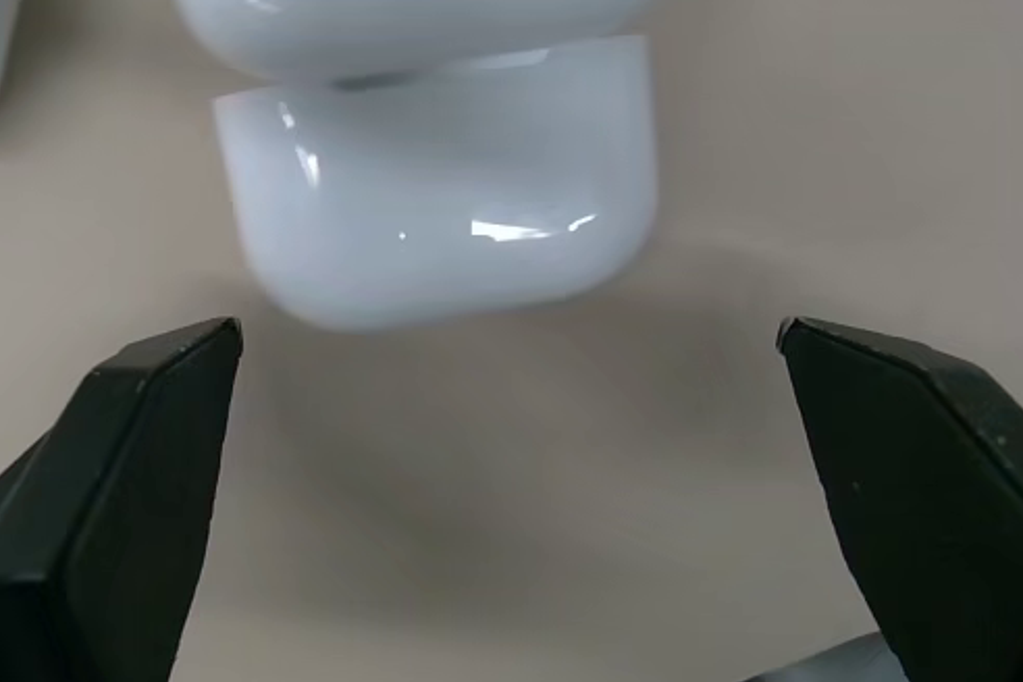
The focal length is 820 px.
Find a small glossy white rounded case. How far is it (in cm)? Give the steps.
Location: (448, 156)
Endpoints: (215, 107), (646, 52)
Apparent size = sqrt((646 - 215)**2 + (107 - 52)**2) = 434 px
True size ~ 4.9 cm
Depth = focal length * true size / apparent size = 820 * 4.9 / 434 = 9.3 cm
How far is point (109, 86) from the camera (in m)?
0.098
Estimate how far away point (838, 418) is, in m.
0.089
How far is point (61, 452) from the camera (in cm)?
6.7
